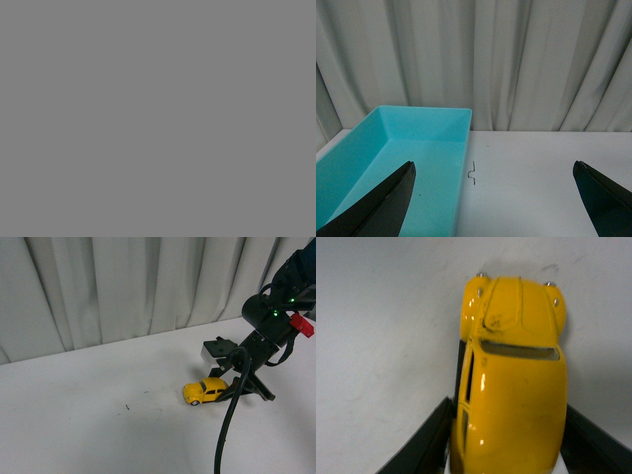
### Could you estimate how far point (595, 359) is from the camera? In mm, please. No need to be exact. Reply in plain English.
Approximately 114 millimeters.

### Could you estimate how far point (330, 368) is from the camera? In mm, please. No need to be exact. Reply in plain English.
Approximately 108 millimeters.

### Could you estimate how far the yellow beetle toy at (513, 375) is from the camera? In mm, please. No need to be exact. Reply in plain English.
Approximately 71 millimeters.

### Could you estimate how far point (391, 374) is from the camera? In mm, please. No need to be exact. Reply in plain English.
Approximately 109 millimeters.

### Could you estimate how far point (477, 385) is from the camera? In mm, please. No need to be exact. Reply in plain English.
Approximately 70 millimeters.

